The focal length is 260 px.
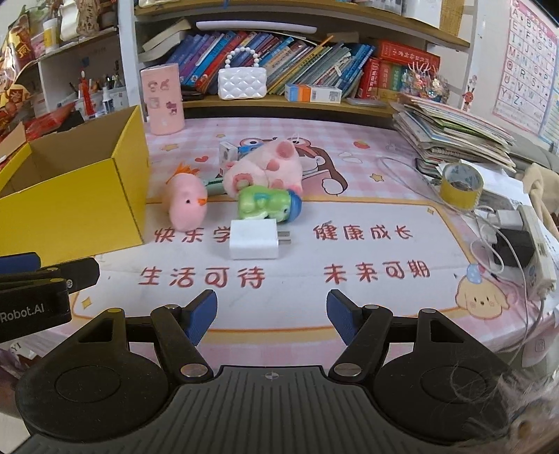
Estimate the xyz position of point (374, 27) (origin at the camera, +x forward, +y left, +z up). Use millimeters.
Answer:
(585, -328, 647)

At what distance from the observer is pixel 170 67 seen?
1.466 ft

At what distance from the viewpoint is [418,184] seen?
41.6cm

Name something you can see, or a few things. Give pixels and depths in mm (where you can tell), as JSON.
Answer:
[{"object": "pink canister", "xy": [162, 101], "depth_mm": 483}, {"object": "power strip", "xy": [535, 244]}, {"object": "white quilted bag", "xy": [243, 82], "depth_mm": 579}, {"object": "bookshelf", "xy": [297, 101], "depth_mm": 610}, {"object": "white charger plug", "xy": [253, 241], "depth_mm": 265}, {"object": "small white box", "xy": [229, 152], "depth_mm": 358}]

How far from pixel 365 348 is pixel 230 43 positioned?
2.419ft

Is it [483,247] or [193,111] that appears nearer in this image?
[483,247]

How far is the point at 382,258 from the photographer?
286mm

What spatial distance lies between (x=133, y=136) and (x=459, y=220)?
507 millimetres

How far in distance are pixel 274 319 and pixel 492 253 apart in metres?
0.343

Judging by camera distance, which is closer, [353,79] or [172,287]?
[172,287]

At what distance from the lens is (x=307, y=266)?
10.86 inches

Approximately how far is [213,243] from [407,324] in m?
0.246

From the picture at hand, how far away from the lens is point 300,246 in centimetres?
29.7

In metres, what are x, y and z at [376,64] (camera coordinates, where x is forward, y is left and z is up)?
(0.580, -0.298, 0.470)

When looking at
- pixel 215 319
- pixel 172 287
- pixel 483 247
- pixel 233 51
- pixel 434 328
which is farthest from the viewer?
pixel 233 51

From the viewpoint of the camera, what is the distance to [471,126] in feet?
1.299

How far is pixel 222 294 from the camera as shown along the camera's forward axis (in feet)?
0.808

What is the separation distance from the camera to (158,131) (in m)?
0.528
